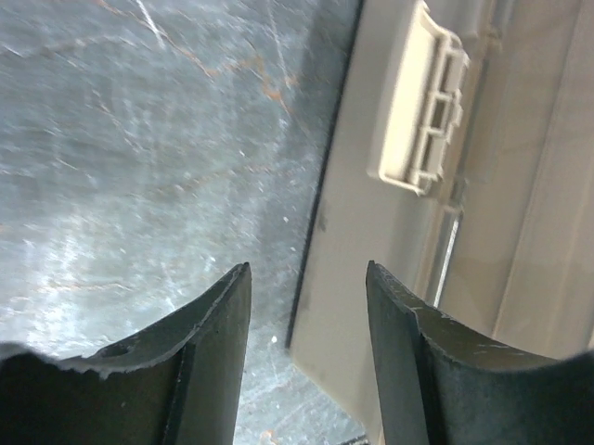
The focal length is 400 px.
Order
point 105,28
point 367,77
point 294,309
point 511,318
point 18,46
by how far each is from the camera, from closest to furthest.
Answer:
point 18,46, point 105,28, point 511,318, point 367,77, point 294,309

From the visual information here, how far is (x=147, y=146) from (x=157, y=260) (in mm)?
65

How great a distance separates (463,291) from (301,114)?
16.0 cm

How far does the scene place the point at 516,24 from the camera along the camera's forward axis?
21.7 centimetres

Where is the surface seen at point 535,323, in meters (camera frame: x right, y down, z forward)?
(0.126, 0.053, 0.204)

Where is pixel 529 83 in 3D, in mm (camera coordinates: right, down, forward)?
(129, -77, 216)

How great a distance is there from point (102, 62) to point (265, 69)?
0.322 feet

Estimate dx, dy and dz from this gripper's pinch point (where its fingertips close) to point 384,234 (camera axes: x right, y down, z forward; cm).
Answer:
(5.3, -1.1, 11.1)

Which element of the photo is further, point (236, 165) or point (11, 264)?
point (236, 165)

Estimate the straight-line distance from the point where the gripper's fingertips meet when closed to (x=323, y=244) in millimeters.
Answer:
158

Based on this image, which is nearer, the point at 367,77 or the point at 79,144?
the point at 79,144

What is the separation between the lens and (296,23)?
266mm

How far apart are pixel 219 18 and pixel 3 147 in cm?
12.8

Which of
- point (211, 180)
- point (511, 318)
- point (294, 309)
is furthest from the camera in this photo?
point (294, 309)

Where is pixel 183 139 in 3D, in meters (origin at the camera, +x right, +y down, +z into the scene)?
(-0.064, -0.047, 0.229)

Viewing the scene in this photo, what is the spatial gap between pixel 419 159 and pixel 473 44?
0.073 metres

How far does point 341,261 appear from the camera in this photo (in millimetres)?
291

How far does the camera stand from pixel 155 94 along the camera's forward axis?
0.213m

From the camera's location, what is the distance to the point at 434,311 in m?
0.096

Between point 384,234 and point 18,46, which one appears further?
point 384,234

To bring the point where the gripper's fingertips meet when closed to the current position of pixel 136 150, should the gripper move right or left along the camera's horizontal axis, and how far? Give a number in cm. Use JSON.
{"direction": "left", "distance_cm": 8.8}

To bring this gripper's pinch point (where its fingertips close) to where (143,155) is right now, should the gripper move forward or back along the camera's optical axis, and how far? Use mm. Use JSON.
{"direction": "forward", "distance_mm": 67}

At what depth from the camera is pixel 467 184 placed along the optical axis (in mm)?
227

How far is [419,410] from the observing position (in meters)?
0.074

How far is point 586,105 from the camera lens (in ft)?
0.662

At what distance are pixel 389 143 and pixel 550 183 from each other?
8.9 centimetres

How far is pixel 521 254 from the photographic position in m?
0.210
